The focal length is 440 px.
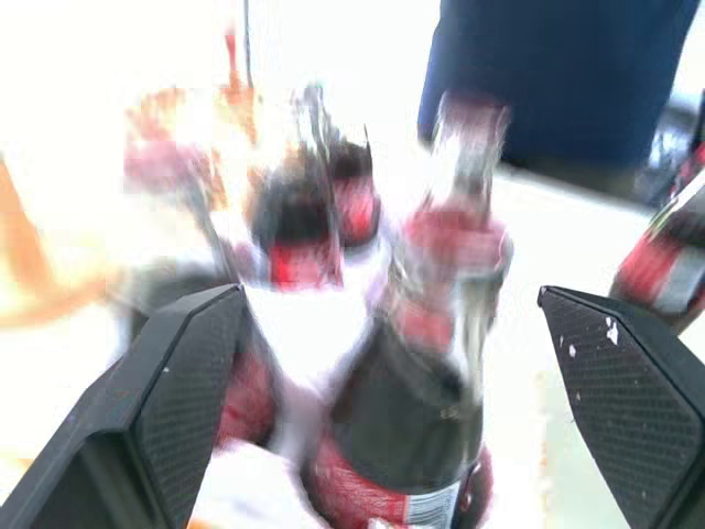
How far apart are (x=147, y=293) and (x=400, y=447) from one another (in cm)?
9.2

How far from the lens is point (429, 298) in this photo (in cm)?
11.0

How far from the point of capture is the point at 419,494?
0.429ft

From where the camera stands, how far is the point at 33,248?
13.97 inches

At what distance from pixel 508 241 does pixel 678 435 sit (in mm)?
56

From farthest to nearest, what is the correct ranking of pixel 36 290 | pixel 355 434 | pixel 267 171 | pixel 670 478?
pixel 36 290, pixel 267 171, pixel 355 434, pixel 670 478

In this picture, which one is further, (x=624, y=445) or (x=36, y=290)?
(x=36, y=290)

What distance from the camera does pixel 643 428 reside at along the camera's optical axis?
67mm

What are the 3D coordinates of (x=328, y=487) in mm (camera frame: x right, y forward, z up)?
(-8, 139, -71)

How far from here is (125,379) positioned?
0.063 m

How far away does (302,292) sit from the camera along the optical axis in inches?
8.97

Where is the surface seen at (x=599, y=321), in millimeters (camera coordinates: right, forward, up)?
(45, 80, -10)

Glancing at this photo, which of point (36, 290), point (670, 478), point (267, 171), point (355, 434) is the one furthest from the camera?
point (36, 290)

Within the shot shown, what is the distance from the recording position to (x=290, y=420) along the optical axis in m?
0.171

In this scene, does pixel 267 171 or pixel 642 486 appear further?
pixel 267 171

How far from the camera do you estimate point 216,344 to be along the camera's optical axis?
0.085m

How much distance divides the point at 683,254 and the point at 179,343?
29.7 cm

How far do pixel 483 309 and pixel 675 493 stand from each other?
5.7 centimetres

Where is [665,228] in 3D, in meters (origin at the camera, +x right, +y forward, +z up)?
(0.194, 0.267, 0.023)

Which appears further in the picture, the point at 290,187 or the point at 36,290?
the point at 36,290

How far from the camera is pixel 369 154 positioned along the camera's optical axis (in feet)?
1.018

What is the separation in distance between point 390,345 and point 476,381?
0.028 meters
